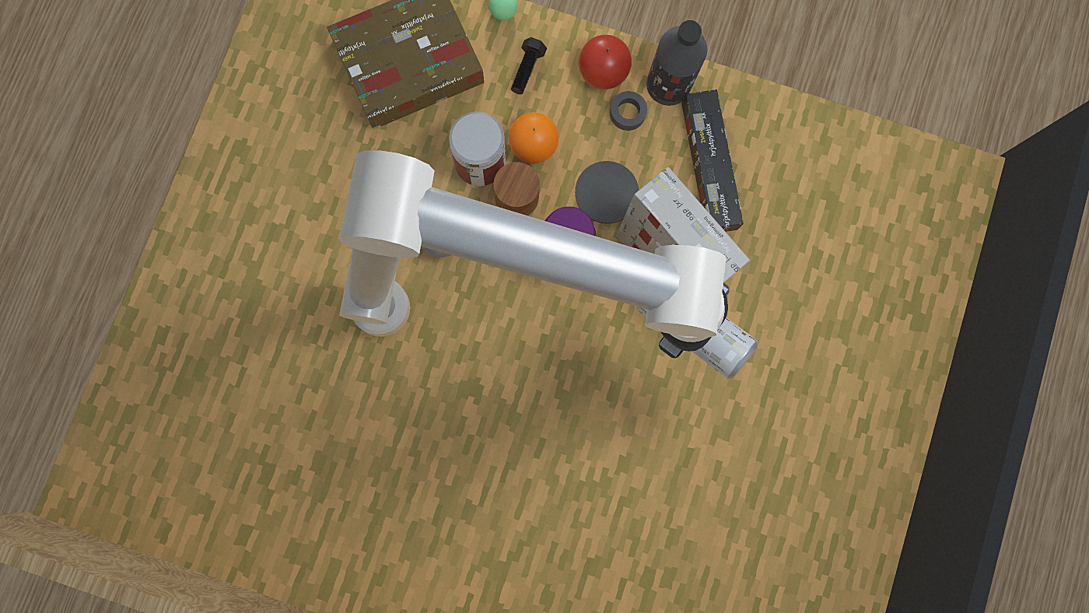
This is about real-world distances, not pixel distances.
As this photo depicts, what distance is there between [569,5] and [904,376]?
120.6 cm

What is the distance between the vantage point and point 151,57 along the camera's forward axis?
6.764 ft

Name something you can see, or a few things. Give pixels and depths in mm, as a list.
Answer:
- cylinder (516, 188): 1274 mm

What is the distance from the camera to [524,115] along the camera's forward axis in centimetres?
130.1

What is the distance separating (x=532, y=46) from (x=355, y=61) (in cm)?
25.4

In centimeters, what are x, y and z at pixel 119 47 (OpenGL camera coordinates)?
(-94.9, 57.7, -206.3)

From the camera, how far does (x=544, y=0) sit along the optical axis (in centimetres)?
210.8

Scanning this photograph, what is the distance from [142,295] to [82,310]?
0.789m

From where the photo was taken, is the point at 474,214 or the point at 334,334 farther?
the point at 334,334

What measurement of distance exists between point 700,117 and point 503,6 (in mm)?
327

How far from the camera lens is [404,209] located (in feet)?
2.246

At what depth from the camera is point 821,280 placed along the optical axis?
1331 millimetres

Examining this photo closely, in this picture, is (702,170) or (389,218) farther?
(702,170)

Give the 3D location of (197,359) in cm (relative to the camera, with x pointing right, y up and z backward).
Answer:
(-48.4, -7.4, -128.9)

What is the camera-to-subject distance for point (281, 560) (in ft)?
4.098

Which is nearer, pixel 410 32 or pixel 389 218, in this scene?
pixel 389 218

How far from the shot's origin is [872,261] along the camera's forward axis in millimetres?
1337

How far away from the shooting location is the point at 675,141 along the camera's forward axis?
4.455 feet
